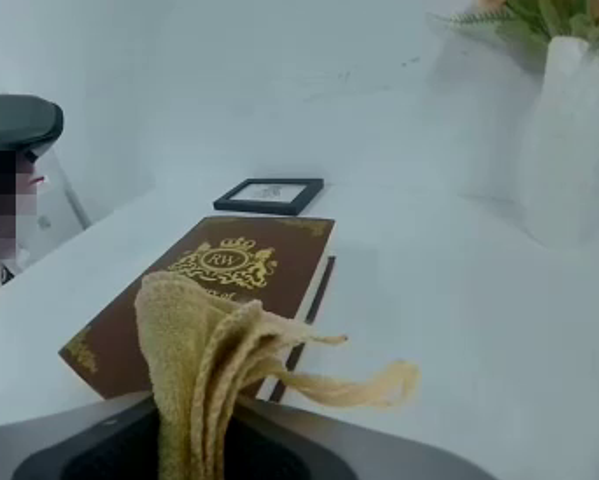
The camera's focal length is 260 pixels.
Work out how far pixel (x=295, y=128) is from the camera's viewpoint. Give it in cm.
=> 44.3cm
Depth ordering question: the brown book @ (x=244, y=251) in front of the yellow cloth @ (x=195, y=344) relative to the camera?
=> Nope
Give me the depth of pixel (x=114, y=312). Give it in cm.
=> 17.3cm
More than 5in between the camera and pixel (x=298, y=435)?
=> Nope
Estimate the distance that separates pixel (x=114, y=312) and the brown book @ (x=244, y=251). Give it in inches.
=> 5.0in
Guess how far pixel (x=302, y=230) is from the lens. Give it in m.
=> 0.255m
